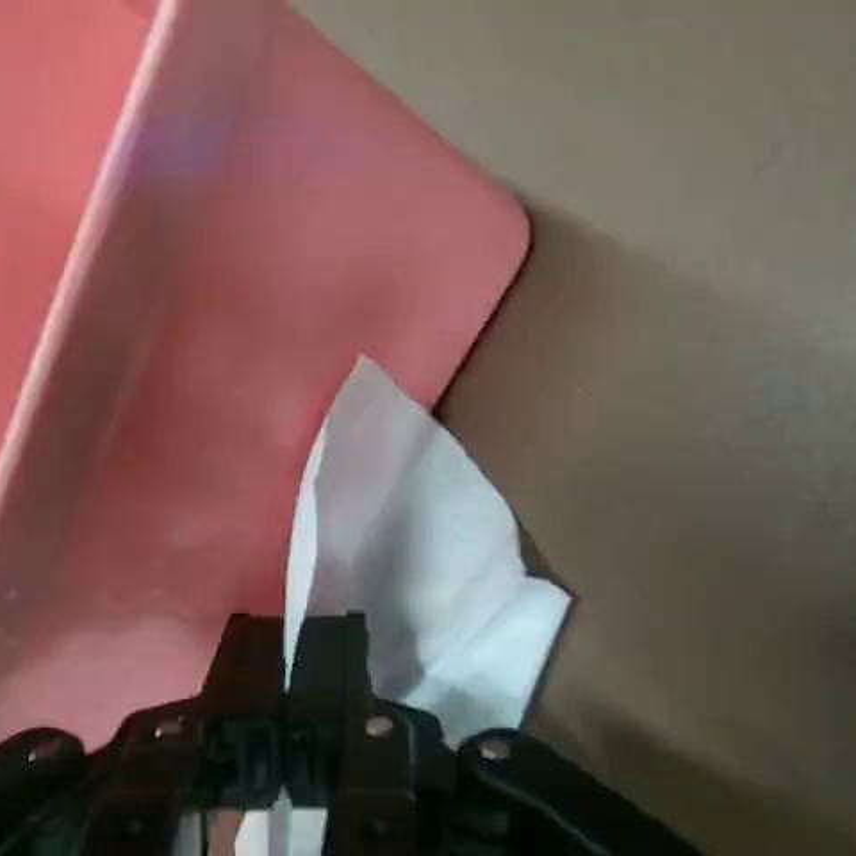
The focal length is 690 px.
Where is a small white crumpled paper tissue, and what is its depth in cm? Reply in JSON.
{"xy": [416, 562], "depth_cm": 16.5}
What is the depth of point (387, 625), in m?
0.17
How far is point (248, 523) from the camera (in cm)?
15.3
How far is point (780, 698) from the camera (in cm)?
11.7
